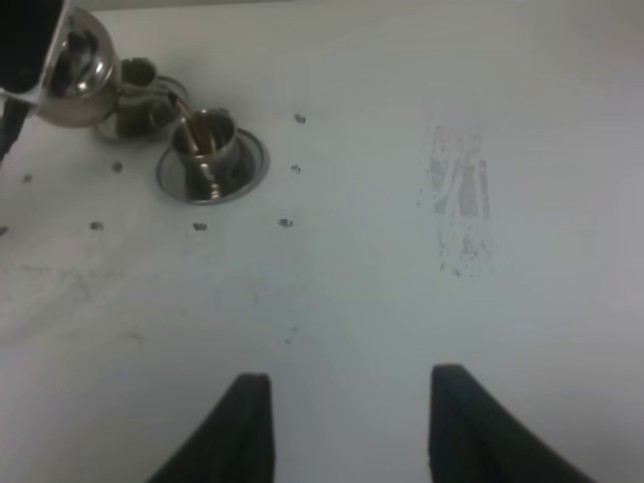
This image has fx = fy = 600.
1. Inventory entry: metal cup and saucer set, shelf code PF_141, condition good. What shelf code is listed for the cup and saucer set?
The listed shelf code is PF_141.
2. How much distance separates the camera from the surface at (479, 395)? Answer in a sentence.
The camera is 10.2 cm from the surface at (479, 395).
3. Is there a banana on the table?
No, there is no banana on the table.
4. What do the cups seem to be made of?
Shiny metal, like stainless steel
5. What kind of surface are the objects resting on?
They are on a plain, pale tabletop with some scuff marks and small dark spots.
